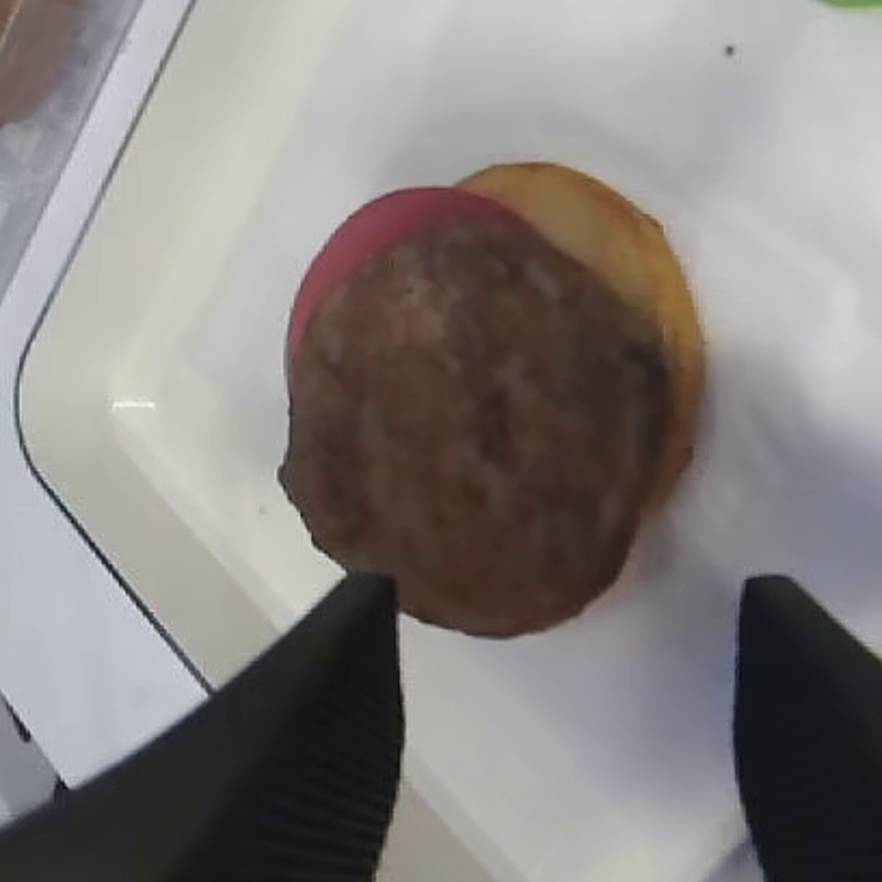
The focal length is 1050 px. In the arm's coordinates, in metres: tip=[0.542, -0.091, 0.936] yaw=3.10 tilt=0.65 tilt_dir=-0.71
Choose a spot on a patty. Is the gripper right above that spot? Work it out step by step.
Patty: pixel (472, 424)
Going straight down, the gripper lands at: (848, 536)
Gap right in the image ≈ -0.066 m
Gap up in the image ≈ 0.023 m
Image right, in the arm's axes = (cos(yaw), sin(yaw)) = (cos(3.10), sin(3.10)) = (-0.999, 0.042)
Image up, in the arm's axes = (-sin(yaw), cos(yaw)) = (-0.042, -0.999)
Move = gap right * image right + gap up * image up = -0.066 * (-0.999, 0.042) + 0.023 * (-0.042, -0.999) = (0.065, -0.026) m
Goal = tip + move = (0.542, -0.091) + (0.065, -0.026) = (0.607, -0.117) m
Length of the move = sqrt(0.065^2 + (-0.026)^2) = 0.070 m
Lined up (within 0.02 m)? 0.070 >= 0.02, so no
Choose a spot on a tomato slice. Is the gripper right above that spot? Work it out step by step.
Tomato slice: pixel (368, 251)
Going straight down, the gripper lands at: (848, 536)
Gap right in the image ≈ -0.101 m
Gap up in the image ≈ 0.062 m
Image right, in the arm's axes = (cos(yaw), sin(yaw)) = (cos(3.10), sin(3.10)) = (-0.999, 0.042)
Image up, in the arm's axes = (-sin(yaw), cos(yaw)) = (-0.042, -0.999)
Move = gap right * image right + gap up * image up = -0.101 * (-0.999, 0.042) + 0.062 * (-0.042, -0.999) = (0.098, -0.066) m
Goal = tip + move = (0.542, -0.091) + (0.098, -0.066) = (0.640, -0.157) m
Length of the move = sqrt(0.098^2 + (-0.066)^2) = 0.118 m
Lined up (within 0.02 m)? 0.118 >= 0.02, so no
